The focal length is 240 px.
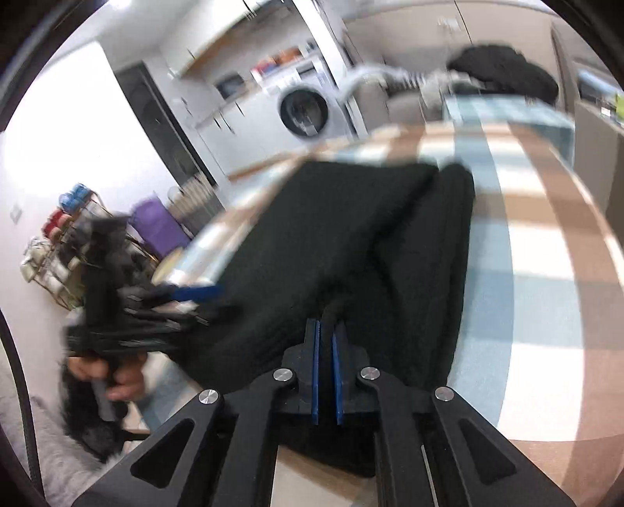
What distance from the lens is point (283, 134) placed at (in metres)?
2.06

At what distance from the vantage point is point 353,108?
1.48 meters

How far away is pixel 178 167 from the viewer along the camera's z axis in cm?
266.2

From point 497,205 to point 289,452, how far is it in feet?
0.99

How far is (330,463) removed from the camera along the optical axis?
0.364 feet

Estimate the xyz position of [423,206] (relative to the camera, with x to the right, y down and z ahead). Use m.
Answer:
(0.095, -0.058, 0.202)

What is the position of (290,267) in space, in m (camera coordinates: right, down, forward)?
(-0.027, -0.002, 0.207)

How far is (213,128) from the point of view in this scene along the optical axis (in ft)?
7.64

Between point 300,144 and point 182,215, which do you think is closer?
point 182,215

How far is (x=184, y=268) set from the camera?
37.9cm

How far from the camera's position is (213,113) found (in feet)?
7.10

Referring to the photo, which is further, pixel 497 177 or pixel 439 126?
pixel 439 126

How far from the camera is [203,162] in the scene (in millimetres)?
2666

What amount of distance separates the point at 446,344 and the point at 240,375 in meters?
0.14

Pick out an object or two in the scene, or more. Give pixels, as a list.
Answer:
- garment (312, 234)

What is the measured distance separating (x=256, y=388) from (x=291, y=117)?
7.462ft

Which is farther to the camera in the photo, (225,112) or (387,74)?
(225,112)

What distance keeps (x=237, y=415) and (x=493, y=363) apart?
150 mm
